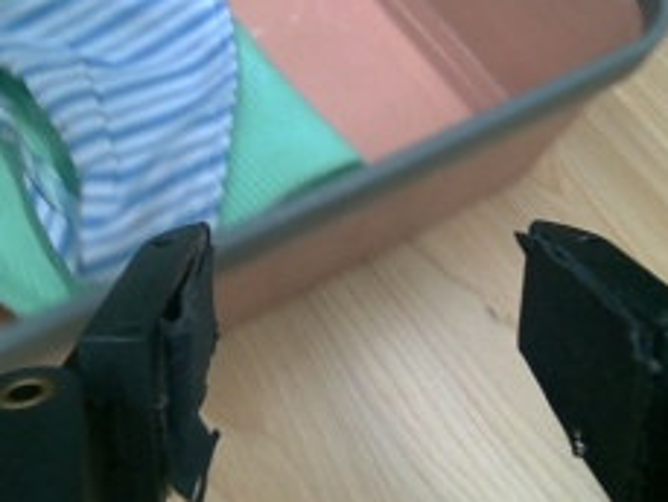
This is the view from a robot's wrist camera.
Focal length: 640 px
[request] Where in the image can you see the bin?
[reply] column 584, row 94
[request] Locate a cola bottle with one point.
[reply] There isn't a cola bottle in this view.
